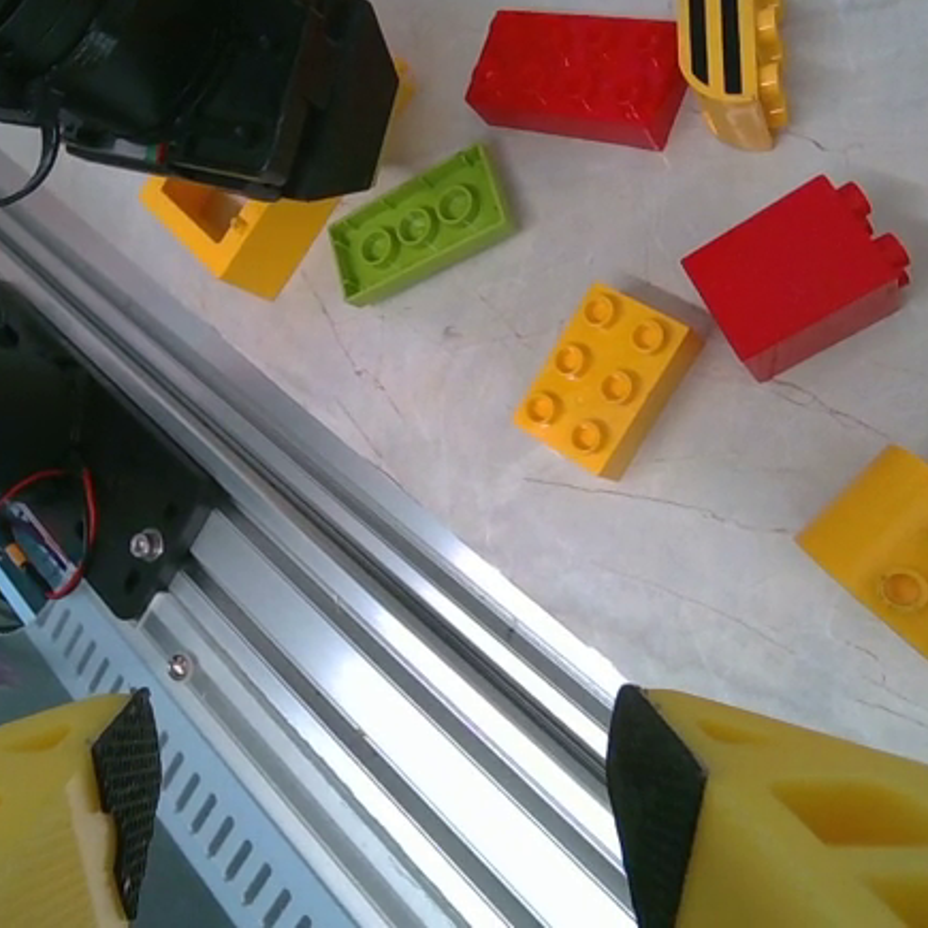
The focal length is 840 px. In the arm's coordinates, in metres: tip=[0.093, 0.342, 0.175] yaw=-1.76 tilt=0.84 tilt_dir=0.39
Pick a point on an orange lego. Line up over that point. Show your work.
Orange lego: at (621, 357)
Spot straight below the gripper: (692, 654)
Gap right in the image ≈ -0.008 m
Gap up in the image ≈ 0.081 m
Image right, in the arm's axes = (cos(yaw), sin(yaw)) = (cos(-1.76), sin(-1.76)) = (-0.188, -0.982)
Image up, in the arm's axes = (-sin(yaw), cos(yaw)) = (0.982, -0.188)
Move = gap right × image right + gap up × image up = -0.008 × (-0.188, -0.982) + 0.081 × (0.982, -0.188) = (0.081, -0.007) m
Goal = tip + move = (0.093, 0.342) + (0.081, -0.007) = (0.174, 0.335) m
Length of the move = √(0.081² + (-0.007)²) = 0.081 m
Already lined up (within 0.02 m)? 0.081 ≥ 0.02, so no
